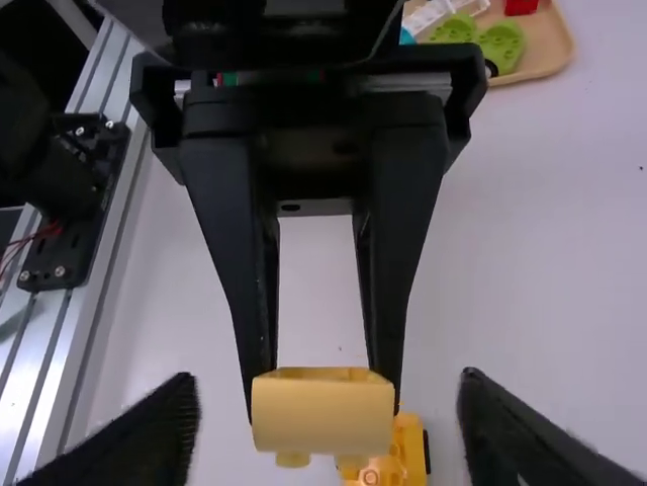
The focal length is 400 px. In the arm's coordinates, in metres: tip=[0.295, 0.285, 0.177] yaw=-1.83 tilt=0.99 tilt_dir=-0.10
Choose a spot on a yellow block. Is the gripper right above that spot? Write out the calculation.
Yellow block: at (324, 419)
Going straight down, the gripper lands at: (327, 393)
Error right in the image ≈ 0.001 m
Error up in the image ≈ -0.006 m
Image right, in the arm's axes = (cos(yaw), sin(yaw)) = (cos(-1.83), sin(-1.83)) = (-0.256, -0.967)
Image up, in the arm's axes = (-sin(yaw), cos(yaw)) = (0.967, -0.256)
Move = error right × image right + error up × image up = 0.001 × (-0.256, -0.967) + (-0.006) × (0.967, -0.256) = (-0.006, 0.001) m
Goal = tip + move = (0.295, 0.285) + (-0.006, 0.001) = (0.289, 0.286) m
Length of the move = √((-0.006)² + 0.001²) = 0.006 m
Lined up (within 0.02 m)? 0.006 < 0.02, so yes
